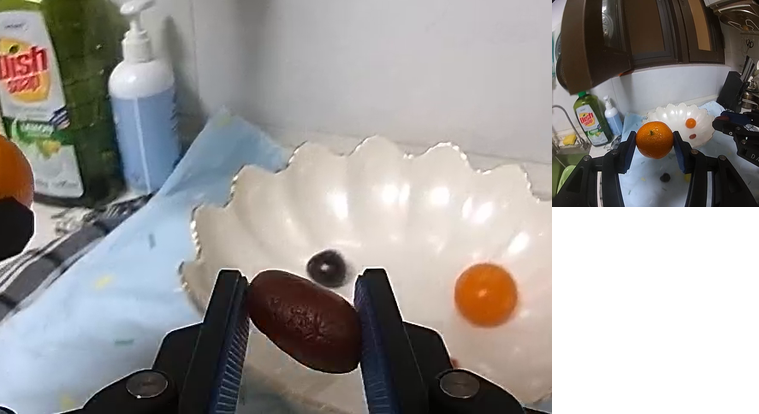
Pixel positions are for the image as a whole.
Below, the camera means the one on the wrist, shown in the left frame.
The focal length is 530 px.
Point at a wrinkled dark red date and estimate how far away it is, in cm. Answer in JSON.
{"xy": [305, 320], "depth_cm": 10.8}
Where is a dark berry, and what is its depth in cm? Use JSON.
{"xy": [326, 264], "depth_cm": 36.9}
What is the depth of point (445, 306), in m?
0.353
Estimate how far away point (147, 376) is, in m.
0.078
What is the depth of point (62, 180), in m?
0.456
